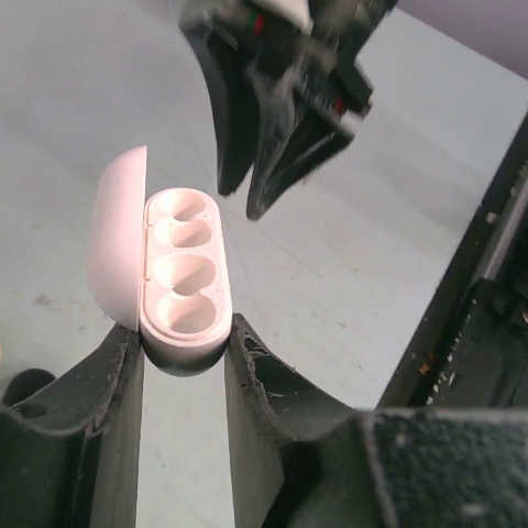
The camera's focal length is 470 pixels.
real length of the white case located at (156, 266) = 6.4 cm.
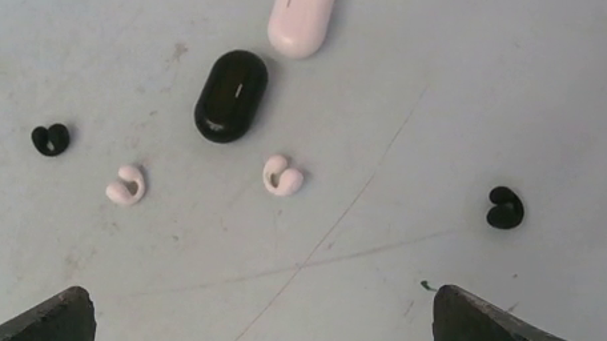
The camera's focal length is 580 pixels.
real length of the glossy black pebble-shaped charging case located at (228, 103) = 6.6 cm.
